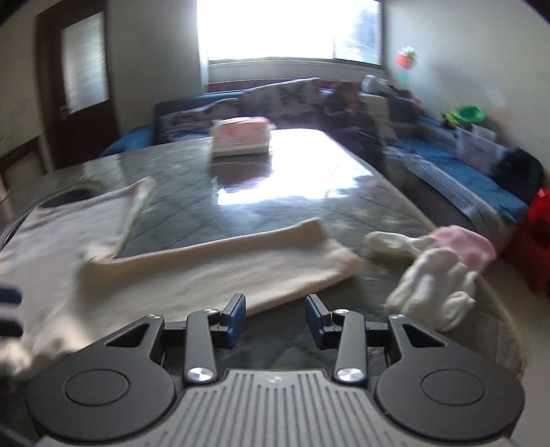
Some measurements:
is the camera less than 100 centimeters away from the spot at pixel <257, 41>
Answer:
no
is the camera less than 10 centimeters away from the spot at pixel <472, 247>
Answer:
no
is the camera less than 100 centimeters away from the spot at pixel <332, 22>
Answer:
no
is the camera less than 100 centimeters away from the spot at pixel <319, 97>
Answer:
no
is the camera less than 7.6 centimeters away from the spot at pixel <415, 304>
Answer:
no
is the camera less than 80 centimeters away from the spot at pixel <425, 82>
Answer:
no
